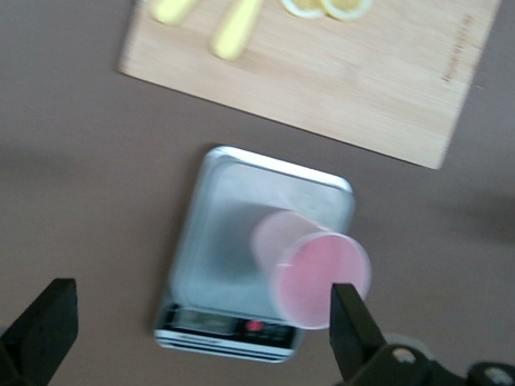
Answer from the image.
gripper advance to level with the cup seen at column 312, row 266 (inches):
6
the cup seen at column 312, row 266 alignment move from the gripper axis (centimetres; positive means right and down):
(7, 4)
